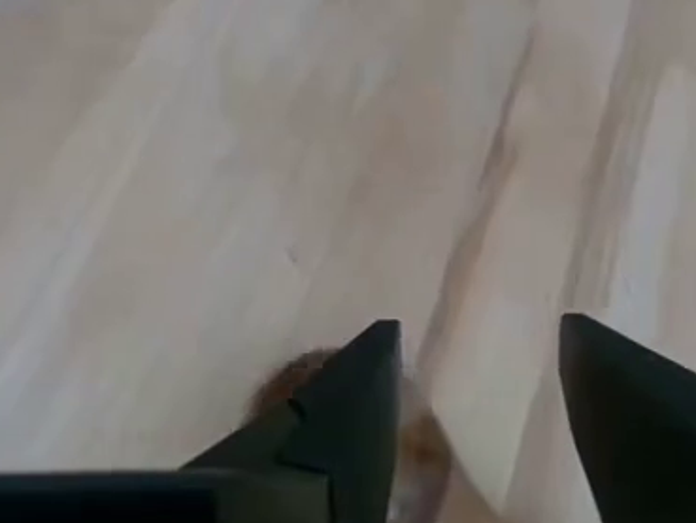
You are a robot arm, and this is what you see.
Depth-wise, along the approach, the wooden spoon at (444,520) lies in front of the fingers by 5 centimetres.
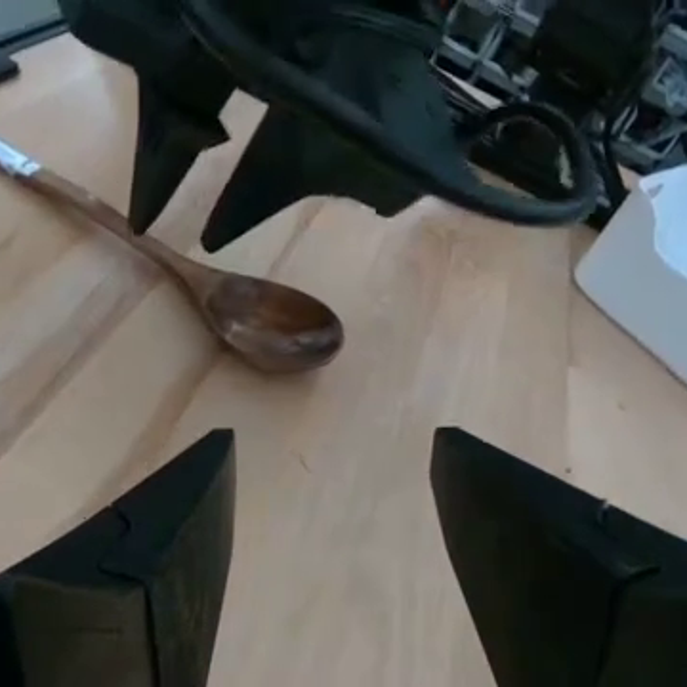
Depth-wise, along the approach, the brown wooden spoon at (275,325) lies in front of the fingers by 18 centimetres.
